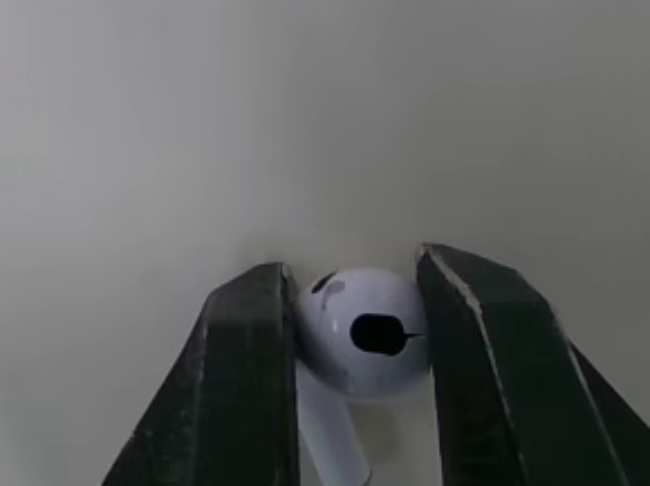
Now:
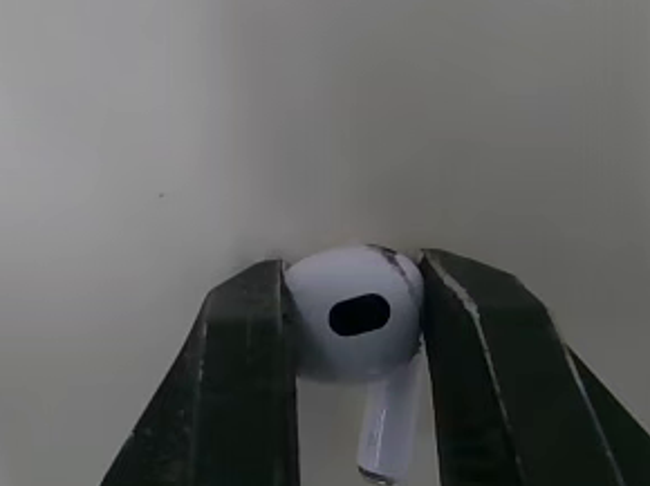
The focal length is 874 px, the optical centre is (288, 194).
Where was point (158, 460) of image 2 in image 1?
on the gripper
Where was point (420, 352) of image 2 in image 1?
on the gripper
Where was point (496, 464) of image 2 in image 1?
on the gripper
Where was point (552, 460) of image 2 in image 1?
on the gripper
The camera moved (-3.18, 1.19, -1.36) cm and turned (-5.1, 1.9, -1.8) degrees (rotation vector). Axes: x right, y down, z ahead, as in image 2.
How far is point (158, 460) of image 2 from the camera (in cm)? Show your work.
Same point in image 1: it moves with the camera, so can't triangulate
Estimated depth ≈ 6.8 cm
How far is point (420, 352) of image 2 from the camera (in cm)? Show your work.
Same point in image 1: it moves with the camera, so can't triangulate
Estimated depth ≈ 9.8 cm
